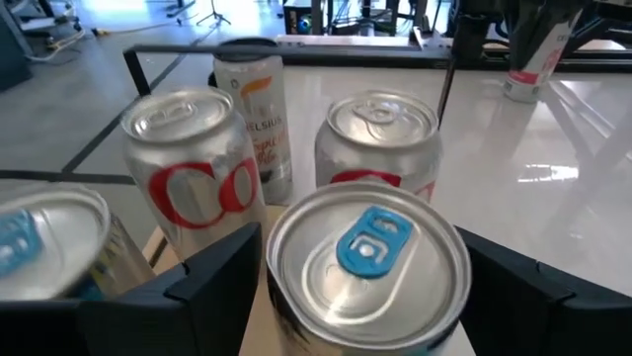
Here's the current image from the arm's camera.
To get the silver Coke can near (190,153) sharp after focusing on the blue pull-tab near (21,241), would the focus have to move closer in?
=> No.
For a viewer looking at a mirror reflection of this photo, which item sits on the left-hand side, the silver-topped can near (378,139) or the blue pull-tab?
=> The silver-topped can.
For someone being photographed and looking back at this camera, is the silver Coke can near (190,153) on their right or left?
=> Right.
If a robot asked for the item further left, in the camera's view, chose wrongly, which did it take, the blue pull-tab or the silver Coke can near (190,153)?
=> The silver Coke can.
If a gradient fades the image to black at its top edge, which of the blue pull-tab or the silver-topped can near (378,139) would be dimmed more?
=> The silver-topped can.
